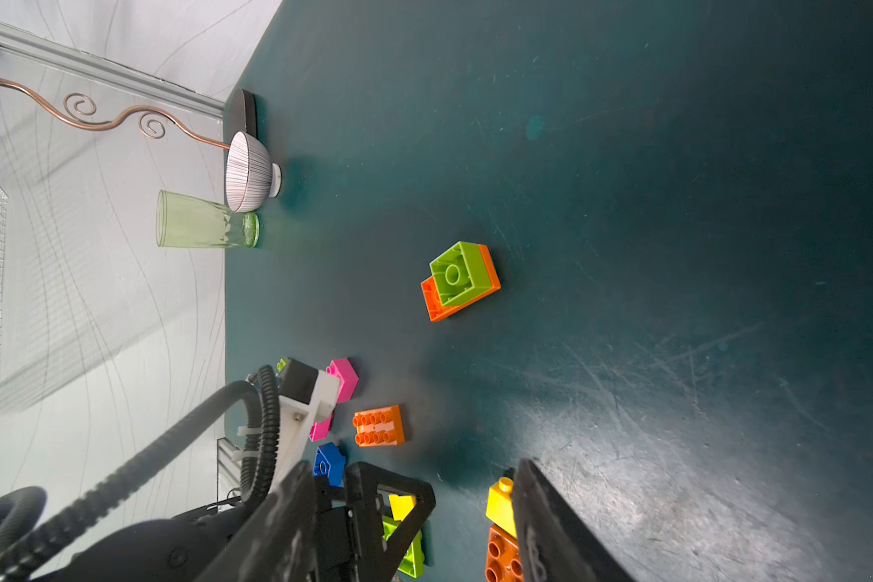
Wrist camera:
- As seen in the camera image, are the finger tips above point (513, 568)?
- Yes.
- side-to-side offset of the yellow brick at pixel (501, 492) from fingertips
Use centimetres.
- It's 6.1 cm to the right.
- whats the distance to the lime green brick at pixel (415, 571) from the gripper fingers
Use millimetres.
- The gap is 243 mm.
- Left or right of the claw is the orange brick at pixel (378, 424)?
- It's left for the orange brick at pixel (378, 424).
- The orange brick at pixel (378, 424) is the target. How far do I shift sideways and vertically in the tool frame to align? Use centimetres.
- Move 2.8 cm to the left and 16.2 cm down.
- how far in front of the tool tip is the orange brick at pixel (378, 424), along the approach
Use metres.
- About 0.170 m along the axis.
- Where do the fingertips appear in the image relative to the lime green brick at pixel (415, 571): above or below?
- In the image, the fingertips are above the lime green brick at pixel (415, 571).
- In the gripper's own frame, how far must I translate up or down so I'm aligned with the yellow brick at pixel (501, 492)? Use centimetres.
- For the arm to point straight at the yellow brick at pixel (501, 492), its up/down shift in the gripper frame is 12.0 cm down.
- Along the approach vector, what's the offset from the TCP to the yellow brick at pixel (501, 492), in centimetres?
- Around 7.8 cm to go.
